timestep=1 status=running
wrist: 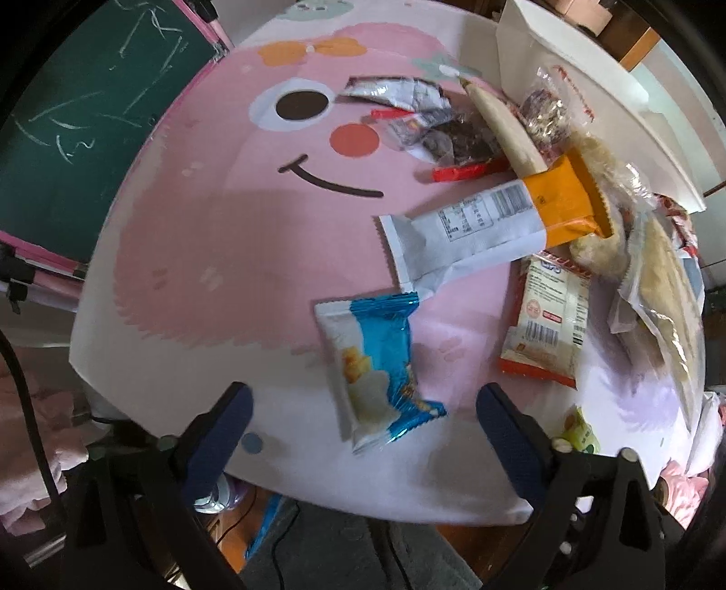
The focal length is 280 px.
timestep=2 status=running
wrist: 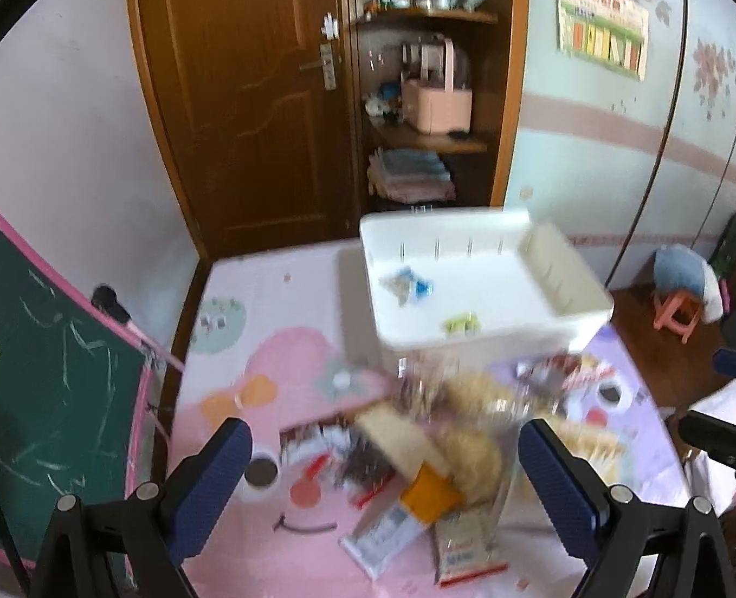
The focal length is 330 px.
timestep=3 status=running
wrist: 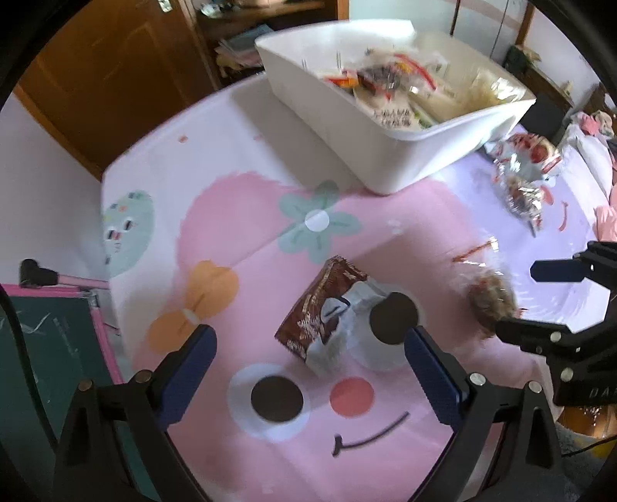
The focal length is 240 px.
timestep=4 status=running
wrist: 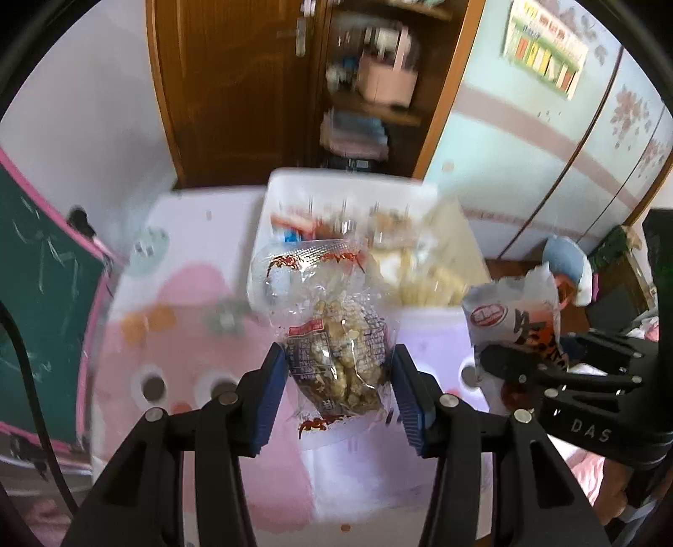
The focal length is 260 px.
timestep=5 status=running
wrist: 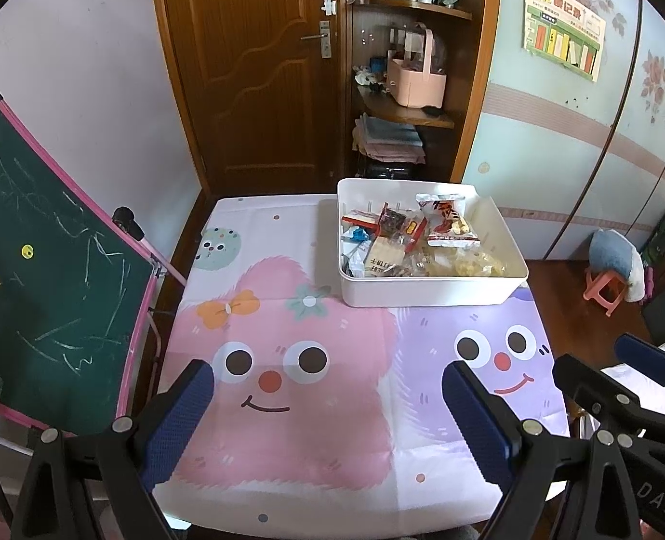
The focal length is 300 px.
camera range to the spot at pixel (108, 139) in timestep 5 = 787 mm.
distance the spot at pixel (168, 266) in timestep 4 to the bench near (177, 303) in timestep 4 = 81 mm.
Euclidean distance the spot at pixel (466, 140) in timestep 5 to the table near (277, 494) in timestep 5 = 1083 mm.
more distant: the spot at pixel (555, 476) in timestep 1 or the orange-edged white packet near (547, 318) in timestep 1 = The orange-edged white packet near (547, 318) in timestep 1.
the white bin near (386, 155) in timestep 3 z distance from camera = 147 mm.
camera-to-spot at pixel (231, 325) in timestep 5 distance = 458 mm.
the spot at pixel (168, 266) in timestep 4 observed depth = 377 mm.
